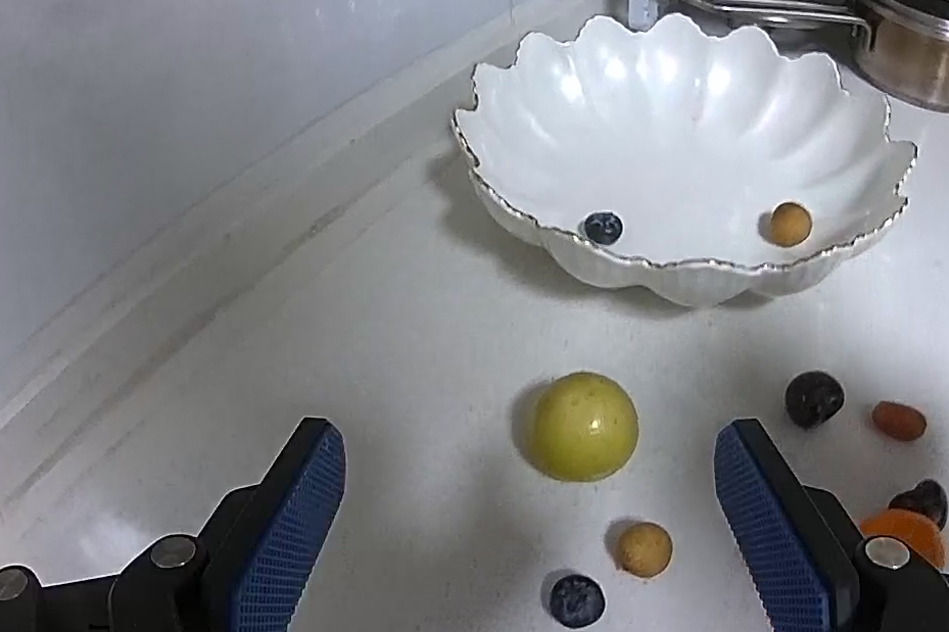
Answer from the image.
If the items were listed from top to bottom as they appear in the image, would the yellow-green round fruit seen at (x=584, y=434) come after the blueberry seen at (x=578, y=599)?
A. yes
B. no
B

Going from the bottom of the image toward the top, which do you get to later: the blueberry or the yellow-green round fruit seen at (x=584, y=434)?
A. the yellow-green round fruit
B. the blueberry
A

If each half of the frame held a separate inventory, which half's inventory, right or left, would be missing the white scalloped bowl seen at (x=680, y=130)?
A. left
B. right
A

